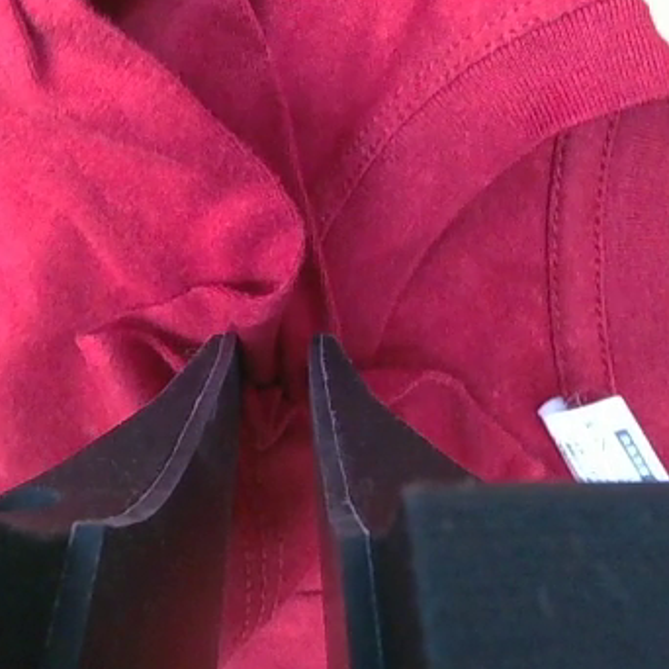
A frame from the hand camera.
### By how much should the gripper move forward to bring its tips level with the red cloth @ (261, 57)? Tell me briefly.
Approx. 4.1 centimeters.

### If the jaws kept going straight ahead, would they pass within 2 centimeters of the red cloth? Write 1 for yes and 0 for no.
0

